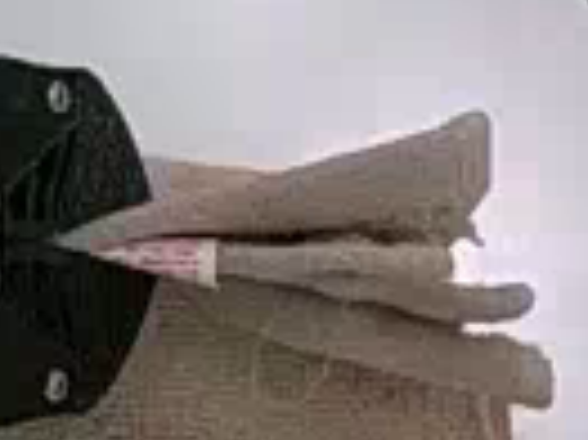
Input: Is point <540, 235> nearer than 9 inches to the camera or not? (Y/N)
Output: N
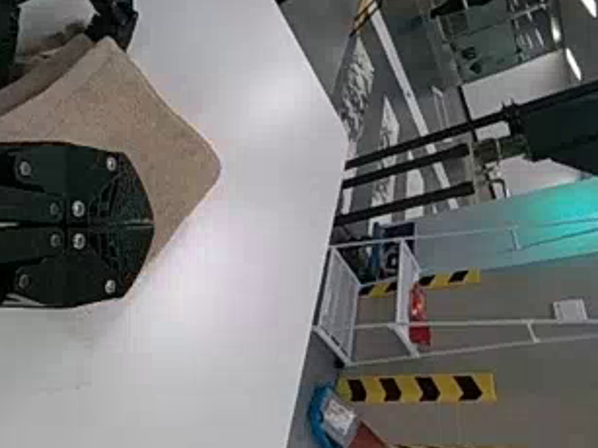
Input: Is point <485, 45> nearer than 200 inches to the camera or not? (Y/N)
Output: N
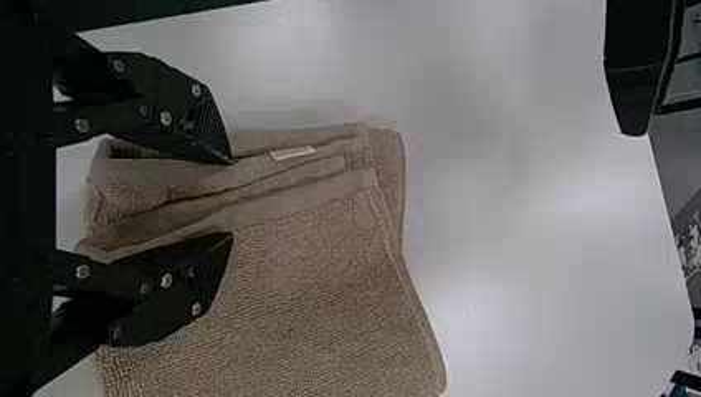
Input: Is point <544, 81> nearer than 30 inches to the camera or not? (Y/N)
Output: Y
